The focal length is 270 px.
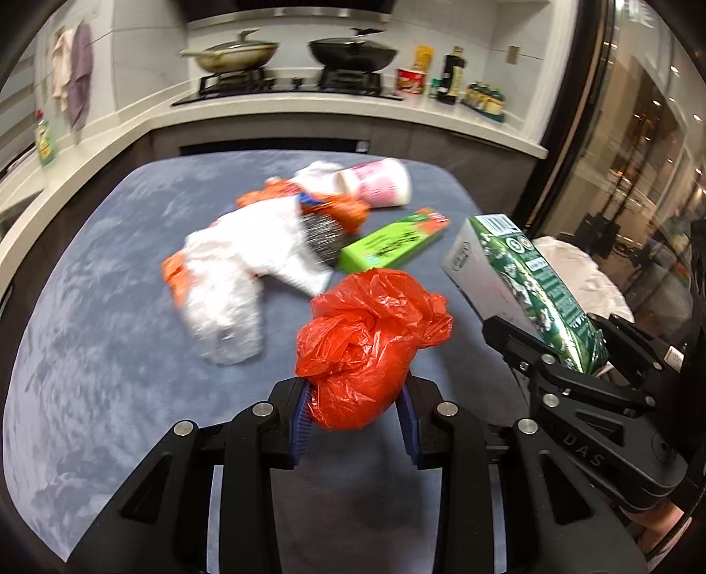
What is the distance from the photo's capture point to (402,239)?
0.919 feet

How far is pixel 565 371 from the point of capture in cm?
8.5

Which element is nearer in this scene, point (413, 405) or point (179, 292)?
point (413, 405)

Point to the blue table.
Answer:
(110, 353)

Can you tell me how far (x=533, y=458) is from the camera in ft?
0.156

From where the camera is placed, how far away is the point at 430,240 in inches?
12.44

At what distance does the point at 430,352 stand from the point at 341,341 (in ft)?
0.543

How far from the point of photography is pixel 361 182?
321 millimetres

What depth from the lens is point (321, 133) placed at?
681 mm

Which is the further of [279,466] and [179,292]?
[179,292]

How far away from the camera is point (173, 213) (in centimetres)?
31.0

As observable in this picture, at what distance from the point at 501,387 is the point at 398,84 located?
3.761 feet

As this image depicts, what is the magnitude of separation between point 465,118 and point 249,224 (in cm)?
82.4

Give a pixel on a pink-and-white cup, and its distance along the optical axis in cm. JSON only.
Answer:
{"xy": [380, 181], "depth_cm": 32.9}

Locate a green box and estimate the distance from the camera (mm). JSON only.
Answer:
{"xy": [393, 241], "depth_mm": 276}

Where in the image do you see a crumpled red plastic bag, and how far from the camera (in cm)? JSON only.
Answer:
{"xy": [371, 340], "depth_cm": 9.1}

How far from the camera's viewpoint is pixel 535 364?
0.098 metres

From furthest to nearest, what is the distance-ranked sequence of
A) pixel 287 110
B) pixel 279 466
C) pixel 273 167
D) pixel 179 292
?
pixel 287 110 > pixel 273 167 > pixel 179 292 > pixel 279 466

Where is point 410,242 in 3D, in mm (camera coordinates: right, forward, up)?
(60, 280, 47)

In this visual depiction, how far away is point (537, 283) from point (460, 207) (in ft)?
1.077

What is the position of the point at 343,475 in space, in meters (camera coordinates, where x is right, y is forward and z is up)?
(-0.007, 0.154, -0.129)

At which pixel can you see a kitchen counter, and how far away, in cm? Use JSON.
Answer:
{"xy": [309, 111], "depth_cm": 61.4}
